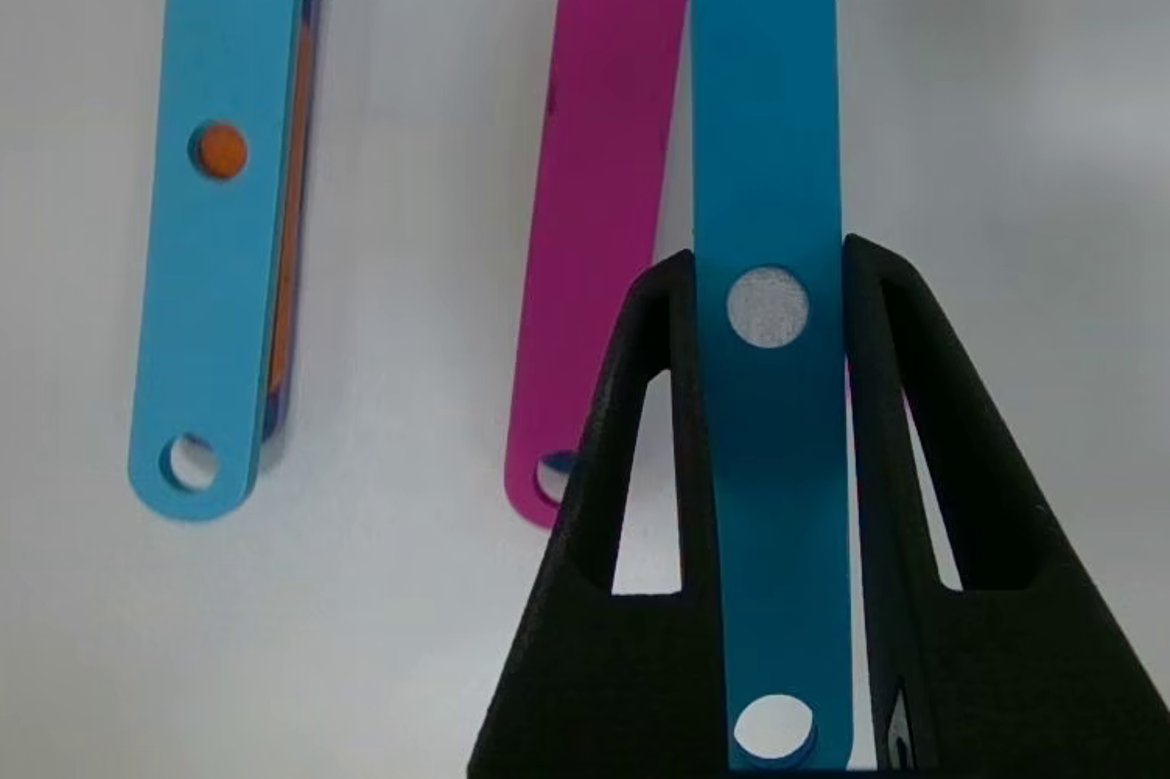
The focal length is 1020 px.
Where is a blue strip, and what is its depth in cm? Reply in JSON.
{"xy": [767, 143], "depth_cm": 12.7}
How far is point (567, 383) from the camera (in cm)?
16.1
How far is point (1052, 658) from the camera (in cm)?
7.9
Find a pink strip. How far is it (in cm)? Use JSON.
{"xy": [606, 143], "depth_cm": 15.7}
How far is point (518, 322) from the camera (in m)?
0.161
